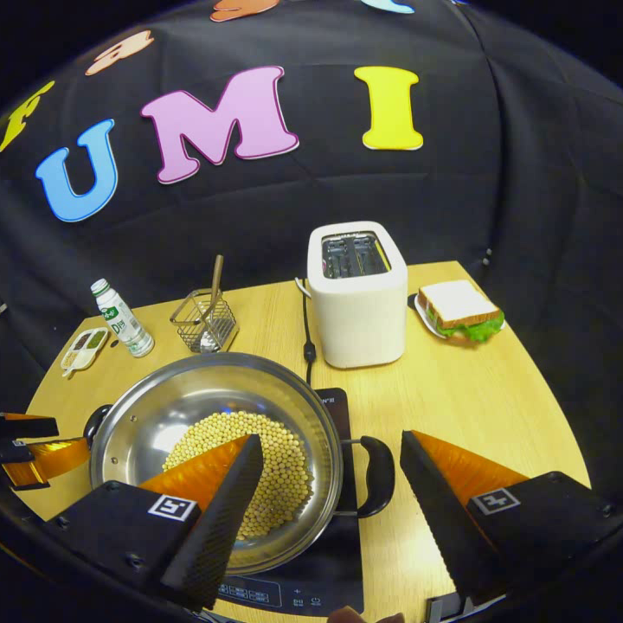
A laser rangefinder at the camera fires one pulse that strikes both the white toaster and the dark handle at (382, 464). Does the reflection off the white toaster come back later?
yes
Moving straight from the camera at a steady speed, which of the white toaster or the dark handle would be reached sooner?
the dark handle
